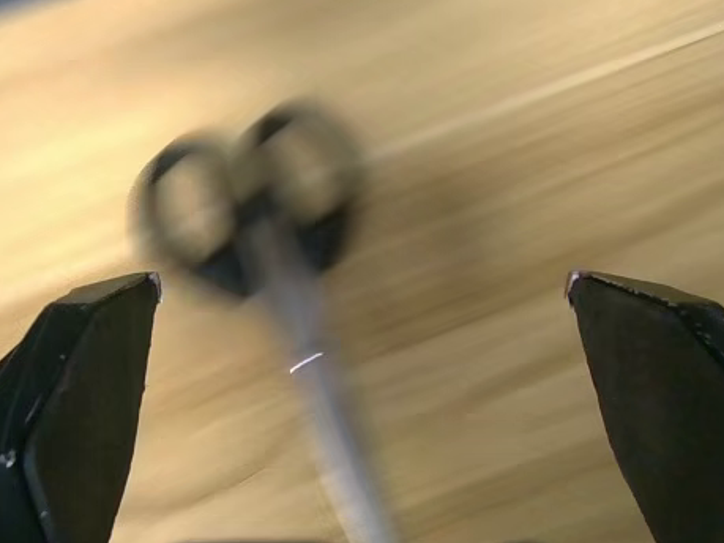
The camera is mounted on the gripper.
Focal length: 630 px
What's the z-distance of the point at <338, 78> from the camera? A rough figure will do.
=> 0.19 m
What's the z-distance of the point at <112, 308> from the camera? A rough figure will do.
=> 0.08 m
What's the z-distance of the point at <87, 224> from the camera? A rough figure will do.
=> 0.17 m
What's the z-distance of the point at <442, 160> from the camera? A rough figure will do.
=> 0.18 m
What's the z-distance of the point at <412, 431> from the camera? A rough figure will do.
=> 0.16 m
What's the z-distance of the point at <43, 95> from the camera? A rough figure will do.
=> 0.18 m
